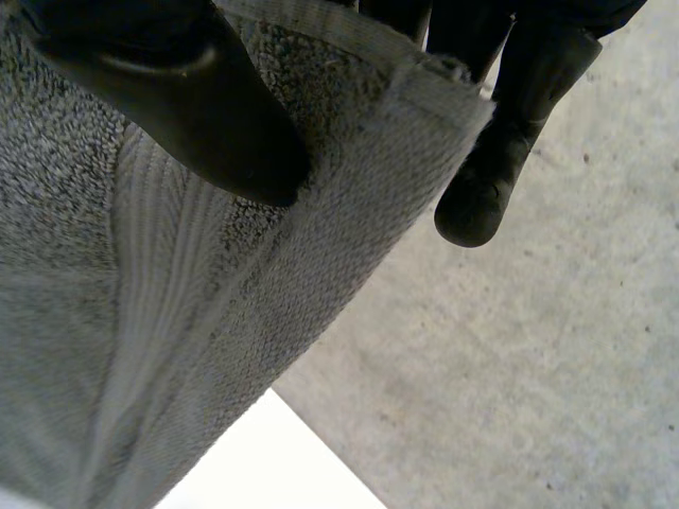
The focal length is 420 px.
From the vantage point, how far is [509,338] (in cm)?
61.1

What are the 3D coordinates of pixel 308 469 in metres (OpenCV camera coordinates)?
(-0.041, 0.328, 0.623)

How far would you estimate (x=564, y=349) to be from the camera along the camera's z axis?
590 millimetres

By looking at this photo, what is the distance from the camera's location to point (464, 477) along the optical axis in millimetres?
633

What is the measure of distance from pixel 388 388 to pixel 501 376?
0.561ft

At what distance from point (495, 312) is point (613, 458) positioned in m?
0.251

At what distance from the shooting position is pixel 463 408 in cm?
63.2

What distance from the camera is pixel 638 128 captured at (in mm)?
561

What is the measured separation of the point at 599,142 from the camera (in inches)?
22.61

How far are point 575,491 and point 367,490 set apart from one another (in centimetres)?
30.4

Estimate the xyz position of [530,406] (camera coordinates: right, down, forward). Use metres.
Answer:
(0.284, 0.227, 0.604)

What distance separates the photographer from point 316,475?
24.63 inches

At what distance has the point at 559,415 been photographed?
0.593 meters

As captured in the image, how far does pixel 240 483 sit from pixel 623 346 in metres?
0.544

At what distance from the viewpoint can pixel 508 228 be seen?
61.0 cm

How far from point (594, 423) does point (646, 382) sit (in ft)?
0.292

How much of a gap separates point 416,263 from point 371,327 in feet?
0.409

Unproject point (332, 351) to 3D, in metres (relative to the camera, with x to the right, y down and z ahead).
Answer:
(-0.005, 0.166, 0.691)
